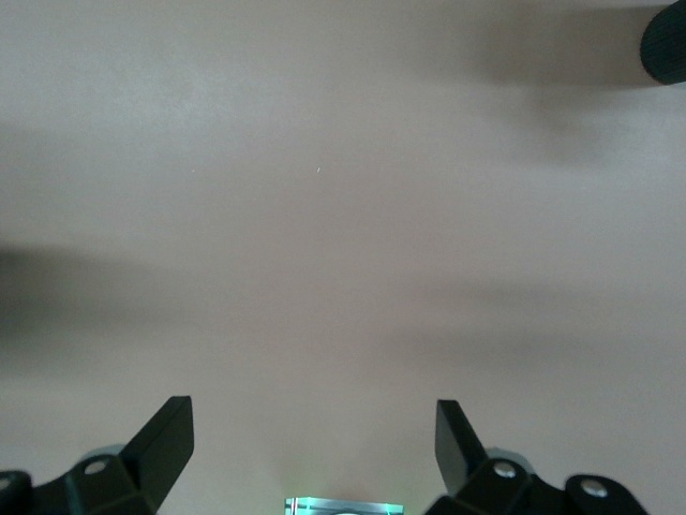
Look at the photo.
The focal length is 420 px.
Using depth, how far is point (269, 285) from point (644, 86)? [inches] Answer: 23 inches
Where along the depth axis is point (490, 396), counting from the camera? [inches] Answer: 25 inches
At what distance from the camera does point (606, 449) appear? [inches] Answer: 26 inches
